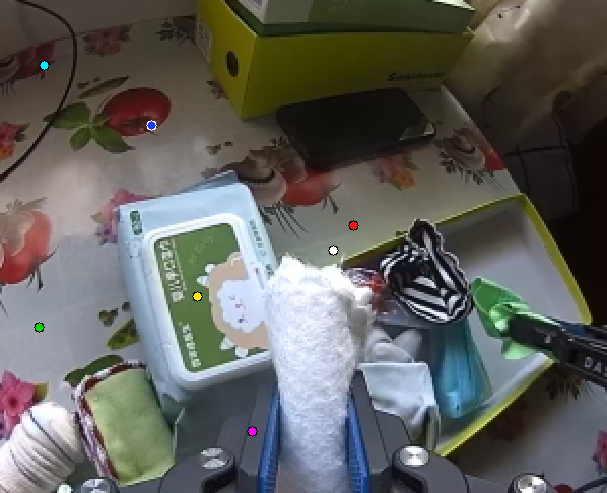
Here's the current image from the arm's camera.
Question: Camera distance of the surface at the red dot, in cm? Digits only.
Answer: 32.7

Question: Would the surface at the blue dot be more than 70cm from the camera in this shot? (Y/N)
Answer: N

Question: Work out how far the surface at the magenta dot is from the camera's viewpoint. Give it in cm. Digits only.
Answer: 8.6

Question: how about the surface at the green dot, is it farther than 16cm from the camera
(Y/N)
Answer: Y

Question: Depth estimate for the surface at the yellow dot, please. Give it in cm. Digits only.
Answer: 20.3

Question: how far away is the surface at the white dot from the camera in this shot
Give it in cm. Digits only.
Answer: 31.1

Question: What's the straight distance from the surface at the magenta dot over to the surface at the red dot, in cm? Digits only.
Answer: 25.6

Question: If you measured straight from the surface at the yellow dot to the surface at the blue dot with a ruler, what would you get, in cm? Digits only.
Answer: 20.6

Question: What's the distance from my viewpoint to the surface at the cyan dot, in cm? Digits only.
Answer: 33.6

